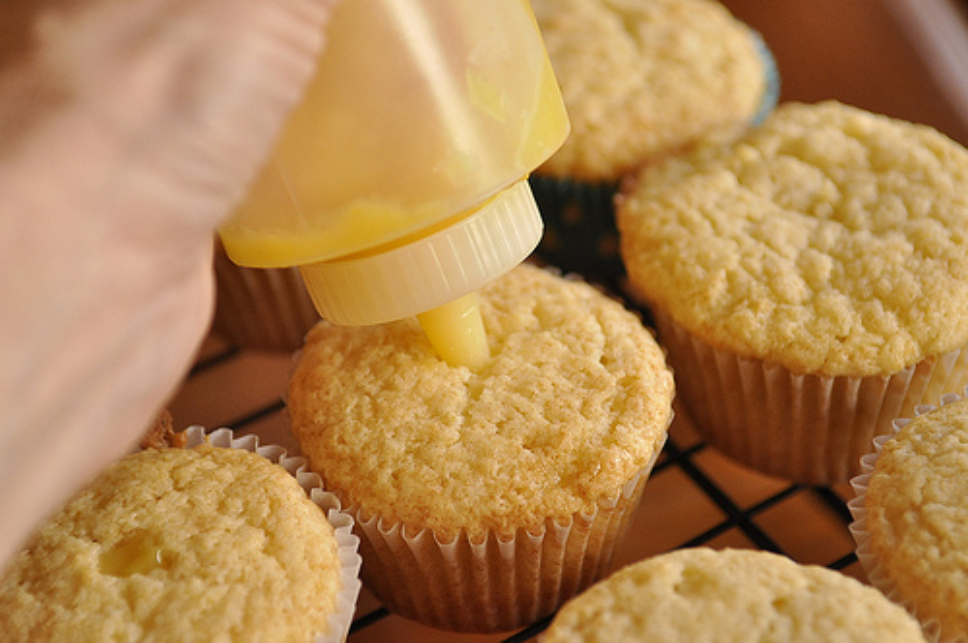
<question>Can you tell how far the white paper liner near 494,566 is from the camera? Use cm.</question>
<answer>26.5 cm</answer>
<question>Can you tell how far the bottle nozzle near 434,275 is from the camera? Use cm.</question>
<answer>23.4 cm</answer>
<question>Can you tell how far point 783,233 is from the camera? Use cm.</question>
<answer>29.3 cm</answer>
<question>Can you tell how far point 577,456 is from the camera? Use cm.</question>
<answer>25.8 cm</answer>
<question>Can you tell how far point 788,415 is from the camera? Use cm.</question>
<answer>29.4 cm</answer>
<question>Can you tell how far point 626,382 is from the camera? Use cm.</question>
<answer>26.9 cm</answer>
